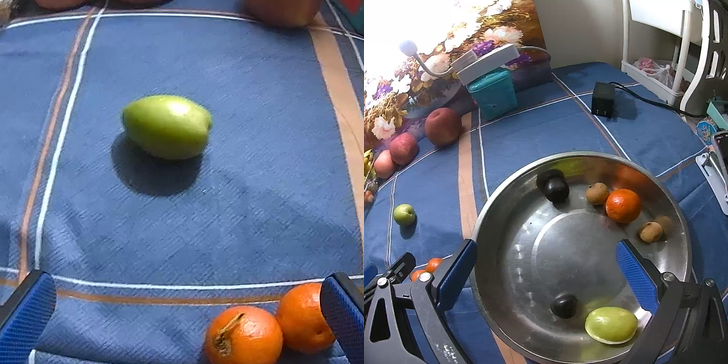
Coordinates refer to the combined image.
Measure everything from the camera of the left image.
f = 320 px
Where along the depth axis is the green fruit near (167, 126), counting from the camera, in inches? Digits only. 6.6
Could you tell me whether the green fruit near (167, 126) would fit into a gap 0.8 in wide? No.
